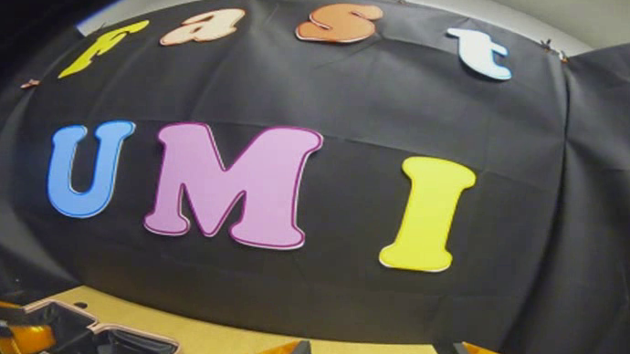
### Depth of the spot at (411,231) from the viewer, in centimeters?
56.3 cm.

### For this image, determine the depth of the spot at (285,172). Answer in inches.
22.4 in.

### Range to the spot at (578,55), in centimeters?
59.8 cm.

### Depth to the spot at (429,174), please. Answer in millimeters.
571 mm.

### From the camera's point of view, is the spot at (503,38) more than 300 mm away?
Yes.

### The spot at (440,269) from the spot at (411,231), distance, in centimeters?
12.6 cm.

